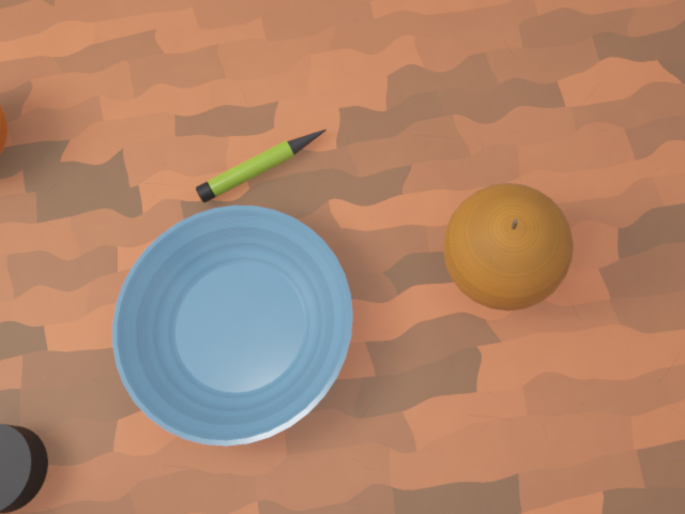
How far is the plate seen at (232, 326) from me, looking through this camera? Answer in a sentence.
=> The plate seen at (232, 326) appears at a camera distance of 453 mm.
Depth check: is the surface at (77, 47) in front of the surface at (173, 230) from the camera's point of view? (yes/no)
=> No.
I want to know how far the marker seen at (254, 167) is from the camera. Answer in a sentence.
=> From where the picture was taken, the marker seen at (254, 167) is about 476 mm away.
